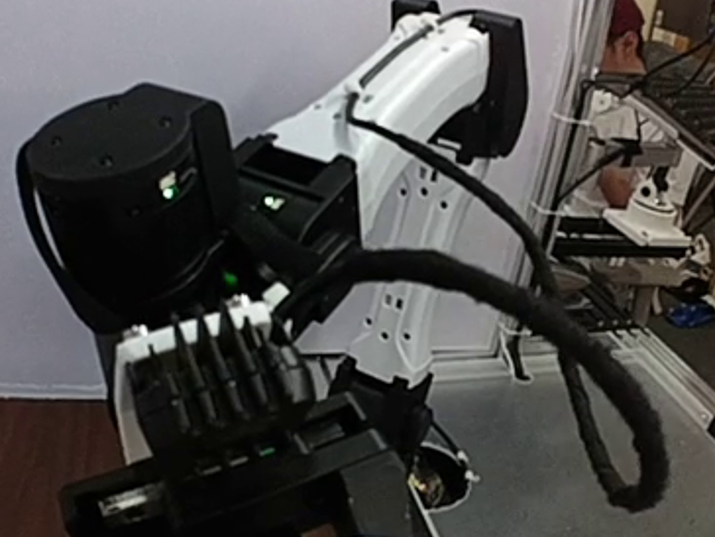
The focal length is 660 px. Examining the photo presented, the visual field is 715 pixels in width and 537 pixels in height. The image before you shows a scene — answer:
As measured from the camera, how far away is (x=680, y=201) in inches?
51.06

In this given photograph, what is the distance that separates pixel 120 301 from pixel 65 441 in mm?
482

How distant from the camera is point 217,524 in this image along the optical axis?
173 mm

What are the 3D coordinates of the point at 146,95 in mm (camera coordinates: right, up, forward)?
(-76, 61, 223)

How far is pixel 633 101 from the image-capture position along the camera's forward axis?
641mm

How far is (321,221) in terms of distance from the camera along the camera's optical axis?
0.945 feet

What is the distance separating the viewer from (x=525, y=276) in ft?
2.674

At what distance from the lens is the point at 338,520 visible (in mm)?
184

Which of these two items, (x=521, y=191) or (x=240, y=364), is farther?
(x=521, y=191)

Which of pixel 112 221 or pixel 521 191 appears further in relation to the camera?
pixel 521 191

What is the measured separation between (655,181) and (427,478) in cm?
93.7

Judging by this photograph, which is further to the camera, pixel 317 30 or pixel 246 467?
pixel 317 30

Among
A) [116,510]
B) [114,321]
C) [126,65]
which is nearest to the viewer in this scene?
[116,510]

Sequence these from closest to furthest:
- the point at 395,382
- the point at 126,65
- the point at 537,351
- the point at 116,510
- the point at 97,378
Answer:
1. the point at 116,510
2. the point at 395,382
3. the point at 126,65
4. the point at 97,378
5. the point at 537,351

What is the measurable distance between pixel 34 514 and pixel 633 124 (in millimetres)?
774

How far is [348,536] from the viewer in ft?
0.582

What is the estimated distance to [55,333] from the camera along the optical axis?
2.285 feet

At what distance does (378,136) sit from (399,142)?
0.060 feet

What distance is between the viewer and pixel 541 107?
0.720m

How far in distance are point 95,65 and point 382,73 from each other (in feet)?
1.145

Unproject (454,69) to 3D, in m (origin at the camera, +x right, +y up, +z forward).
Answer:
(0.060, 0.122, 0.392)

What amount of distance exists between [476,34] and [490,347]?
1.727 feet

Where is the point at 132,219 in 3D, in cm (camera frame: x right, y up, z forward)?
(-7.0, 1.5, 19.6)
